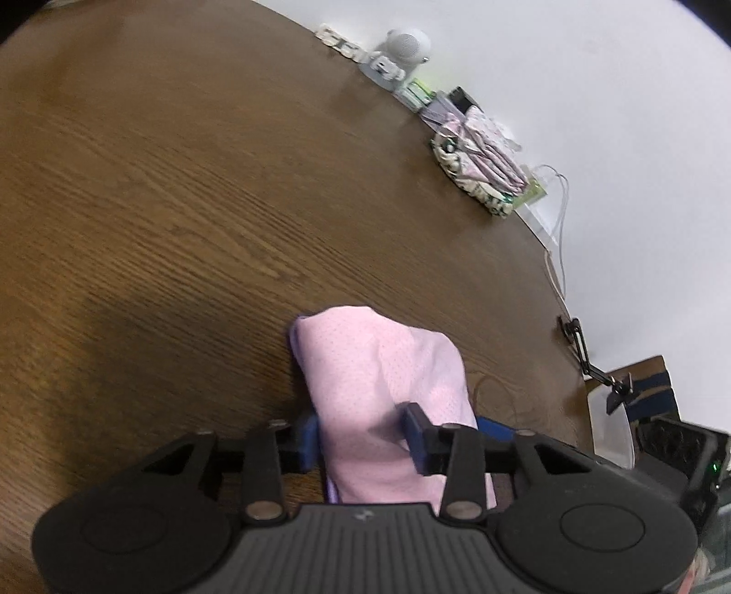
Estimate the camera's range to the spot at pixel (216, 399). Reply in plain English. Approximately 14.2 cm.
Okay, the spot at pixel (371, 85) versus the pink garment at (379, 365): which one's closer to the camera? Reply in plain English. The pink garment at (379, 365).
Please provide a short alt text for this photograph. A black gripper is positioned over a pink cloth on a brown wood-grain surface beside a white wall.
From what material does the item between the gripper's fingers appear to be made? Soft fabric
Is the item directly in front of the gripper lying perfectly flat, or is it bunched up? It is bunched up, with visible folds and raised areas.
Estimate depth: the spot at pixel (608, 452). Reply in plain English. 58.7 cm from the camera.
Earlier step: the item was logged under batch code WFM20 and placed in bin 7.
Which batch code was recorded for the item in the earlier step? The recorded batch code was WFM20.
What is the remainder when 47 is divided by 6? Five
